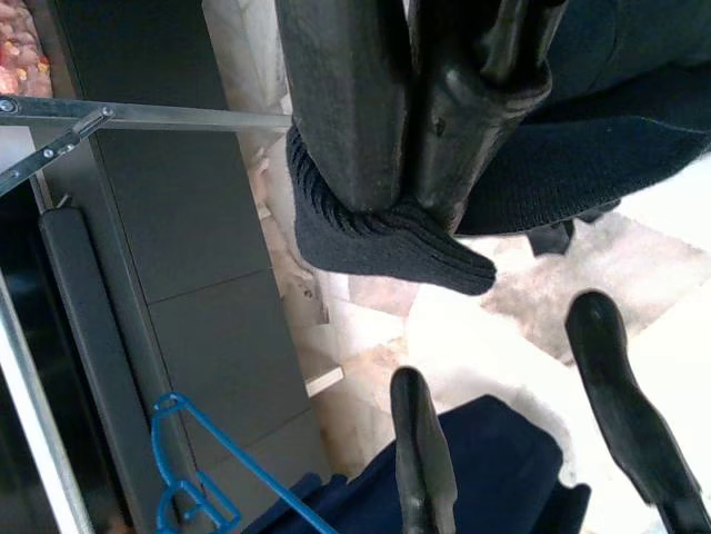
Operator: Out of point (314, 320) and point (371, 203), which one is the farther away? Tell me briefly.
Robot: Looks like point (314, 320).
Operator: Please identify which of point (262, 53) and point (572, 480) is nearest the camera. Tell me briefly.
Robot: The closer one is point (572, 480).
Operator: How far off is point (330, 295) from whoever took this picture? A rough figure will do. Tell me briefly.
Robot: Looks like 1215 mm.
Operator: what depth is point (189, 270) at
A rough figure will do. Tell me briefly.
Robot: It's 888 mm away.
Operator: What's the straight distance from point (548, 355) over to point (262, 53)? A rough figure will do. Tell me briefly.
Robot: 1037 mm or so.
Operator: Compute the depth of point (548, 355) in camera coordinates. A rough figure will do. Tell me briefly.
Robot: It's roughly 839 mm from the lens.
